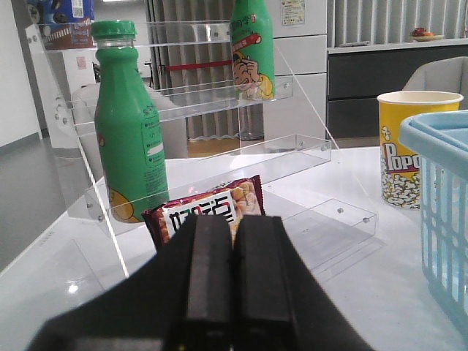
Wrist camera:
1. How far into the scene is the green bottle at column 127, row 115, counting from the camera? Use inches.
13.9 inches
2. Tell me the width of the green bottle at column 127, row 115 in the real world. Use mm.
63 millimeters
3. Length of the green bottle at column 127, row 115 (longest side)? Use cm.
19.8 centimeters
